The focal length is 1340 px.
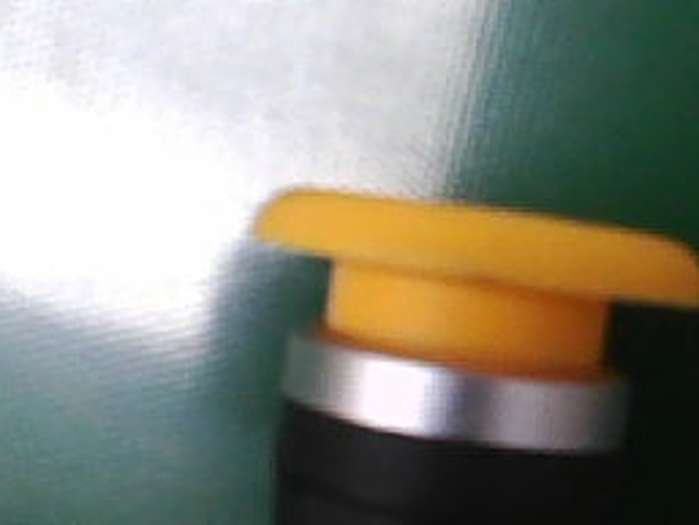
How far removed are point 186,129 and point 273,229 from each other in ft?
0.11

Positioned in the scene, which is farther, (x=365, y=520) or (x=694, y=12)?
(x=694, y=12)

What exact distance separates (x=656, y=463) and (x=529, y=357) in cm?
3.4

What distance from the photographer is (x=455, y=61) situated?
13.4 centimetres

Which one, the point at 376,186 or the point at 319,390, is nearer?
the point at 319,390

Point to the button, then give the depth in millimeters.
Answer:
(477, 308), 103 millimeters

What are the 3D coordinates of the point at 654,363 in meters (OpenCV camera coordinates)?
(0.030, 0.010, 0.132)

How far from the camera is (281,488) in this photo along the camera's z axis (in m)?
0.11

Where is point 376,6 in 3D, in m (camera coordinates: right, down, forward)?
(0.003, -0.025, 0.134)

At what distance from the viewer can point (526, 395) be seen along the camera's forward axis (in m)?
0.10

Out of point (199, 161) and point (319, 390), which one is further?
point (199, 161)

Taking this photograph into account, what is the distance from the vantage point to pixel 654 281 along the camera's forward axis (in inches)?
3.93

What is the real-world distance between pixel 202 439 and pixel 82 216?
2.5 centimetres

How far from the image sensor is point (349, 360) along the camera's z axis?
10.2cm

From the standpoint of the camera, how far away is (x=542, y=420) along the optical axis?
0.10 metres

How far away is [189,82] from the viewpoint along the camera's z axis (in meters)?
0.14

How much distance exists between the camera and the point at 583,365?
4.22 inches
